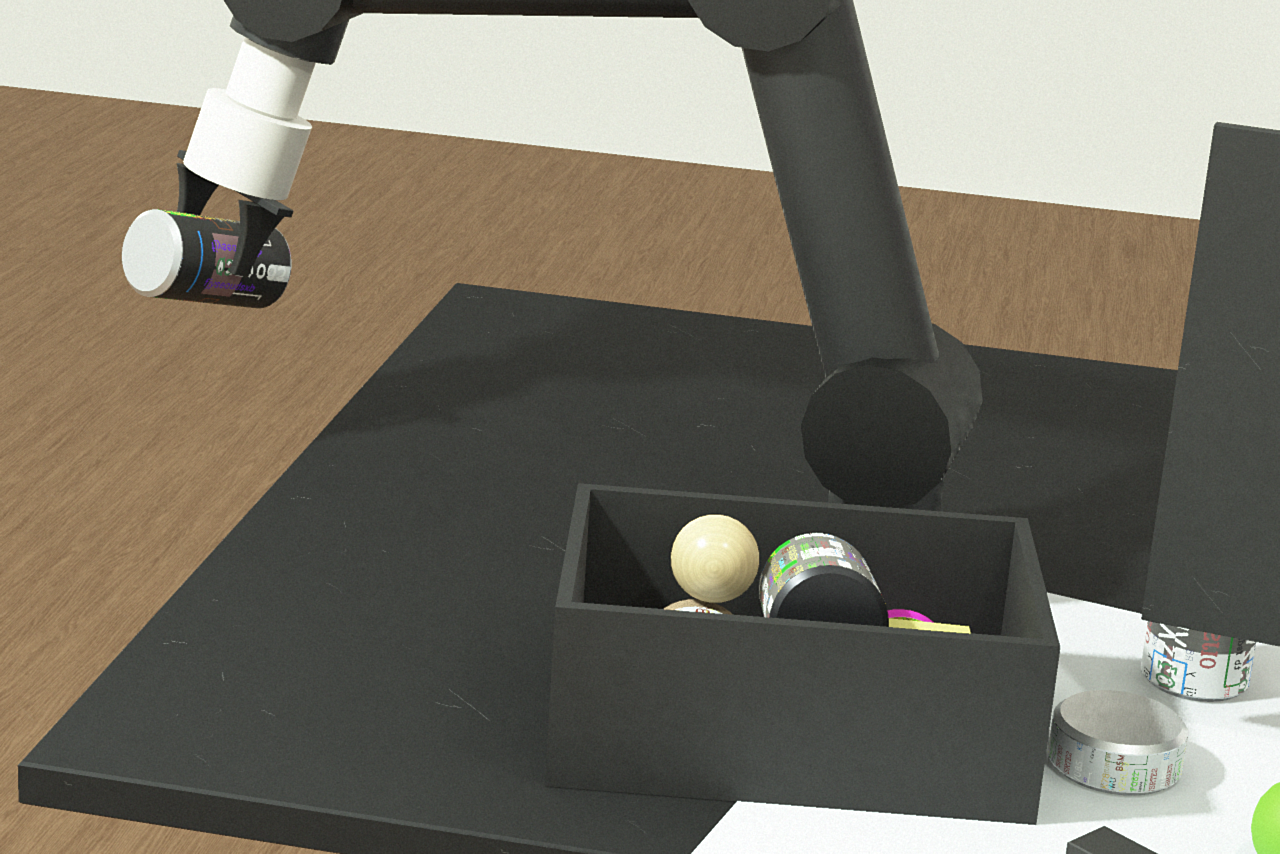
The ball near column 715, row 558 is at a depth of 1.61 m.
Between the can near column 1117, row 742 and the spot at pixel column 277, row 117, the greater distance from the camera belongs to the spot at pixel column 277, row 117.
The estimated depth of the spot at pixel column 747, row 555 from the camera is 1.62 m.
Comparing the spot at pixel column 356, row 129 and the spot at pixel column 1113, row 709, the smaller distance from the camera belongs to the spot at pixel column 1113, row 709.
Weighing the spot at pixel column 49, row 222 against the spot at pixel column 738, row 620 for camera distance, the nearer is the spot at pixel column 738, row 620.
The distance from the camera to the spot at pixel column 664, row 683 is 1.53 m.
distance from the can near column 1117, row 742 to the ball near column 715, row 558 is roughly 0.27 m
